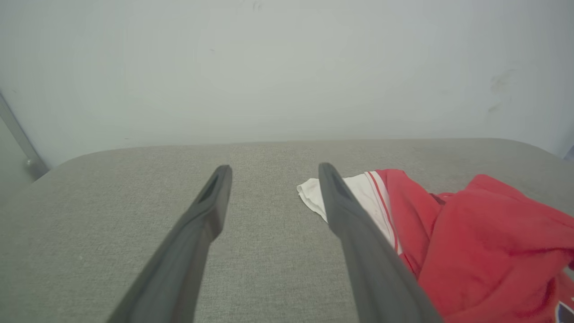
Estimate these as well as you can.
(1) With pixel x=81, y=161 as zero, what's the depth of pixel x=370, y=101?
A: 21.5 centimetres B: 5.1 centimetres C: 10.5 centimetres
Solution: A: 21.5 centimetres
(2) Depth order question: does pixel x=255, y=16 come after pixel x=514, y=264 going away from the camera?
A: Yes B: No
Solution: A: Yes
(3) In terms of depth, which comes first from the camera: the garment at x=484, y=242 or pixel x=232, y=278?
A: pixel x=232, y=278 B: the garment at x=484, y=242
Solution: B: the garment at x=484, y=242
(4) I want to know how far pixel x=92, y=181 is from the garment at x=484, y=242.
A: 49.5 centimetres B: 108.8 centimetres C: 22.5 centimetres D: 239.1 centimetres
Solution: A: 49.5 centimetres
